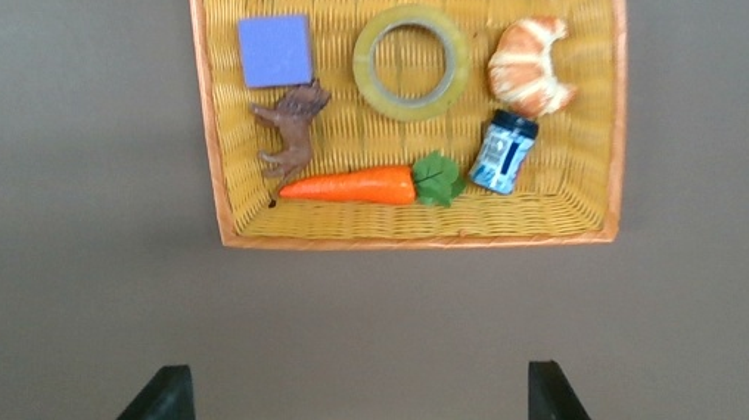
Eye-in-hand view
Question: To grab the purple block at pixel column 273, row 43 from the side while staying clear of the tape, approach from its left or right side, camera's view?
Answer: left

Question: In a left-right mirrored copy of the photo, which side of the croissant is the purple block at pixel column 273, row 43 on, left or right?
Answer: right

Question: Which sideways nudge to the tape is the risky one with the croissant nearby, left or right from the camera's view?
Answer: right

